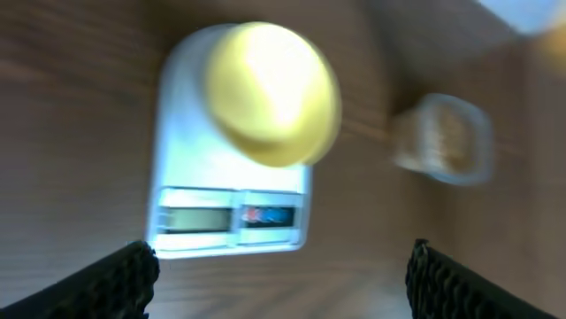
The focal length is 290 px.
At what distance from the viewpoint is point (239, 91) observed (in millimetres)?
265

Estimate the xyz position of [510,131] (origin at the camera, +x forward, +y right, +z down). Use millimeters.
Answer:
(683, 543, -69)

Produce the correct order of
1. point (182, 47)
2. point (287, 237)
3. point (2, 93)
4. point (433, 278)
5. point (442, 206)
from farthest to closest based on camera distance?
point (442, 206) → point (287, 237) → point (182, 47) → point (2, 93) → point (433, 278)

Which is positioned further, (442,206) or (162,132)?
(442,206)

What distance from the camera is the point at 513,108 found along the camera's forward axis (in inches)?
27.53

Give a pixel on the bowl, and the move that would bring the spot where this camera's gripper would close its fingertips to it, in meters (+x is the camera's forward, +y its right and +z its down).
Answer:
(274,93), offset (0.188, -0.009, -0.099)

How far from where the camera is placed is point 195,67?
24.3 cm

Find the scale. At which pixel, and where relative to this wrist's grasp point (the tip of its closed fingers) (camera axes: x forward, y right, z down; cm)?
(190, 151), offset (15.8, -8.2, -4.2)

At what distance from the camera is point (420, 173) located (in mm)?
475

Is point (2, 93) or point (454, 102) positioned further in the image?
point (454, 102)

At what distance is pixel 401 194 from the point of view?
443mm

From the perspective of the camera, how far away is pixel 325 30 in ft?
1.26

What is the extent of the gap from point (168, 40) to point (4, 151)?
15.6 centimetres

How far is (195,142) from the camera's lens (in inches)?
9.88

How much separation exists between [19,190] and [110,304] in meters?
0.20

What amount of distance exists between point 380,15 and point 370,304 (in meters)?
0.43

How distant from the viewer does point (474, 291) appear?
6.5cm

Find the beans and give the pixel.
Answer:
(447, 133)

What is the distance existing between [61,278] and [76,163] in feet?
0.29

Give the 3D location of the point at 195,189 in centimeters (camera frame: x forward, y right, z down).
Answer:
(25.4, -7.9, 2.6)
